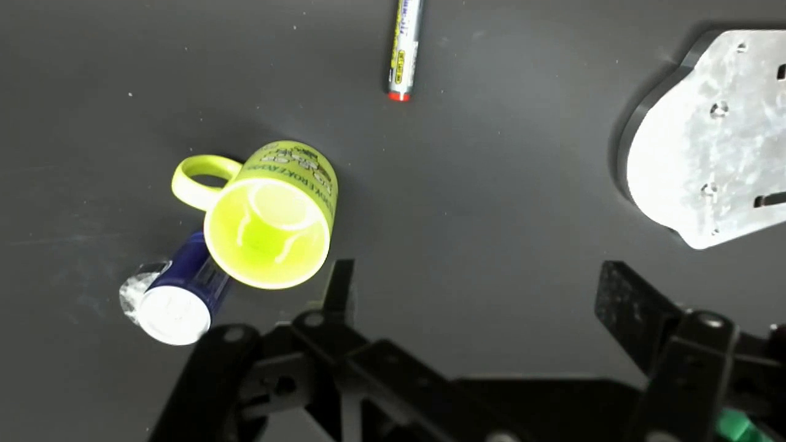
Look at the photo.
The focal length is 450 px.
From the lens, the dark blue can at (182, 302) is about 33 cm away.
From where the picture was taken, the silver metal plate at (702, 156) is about 38 cm away.
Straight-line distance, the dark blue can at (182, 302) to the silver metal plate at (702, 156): 43 cm.
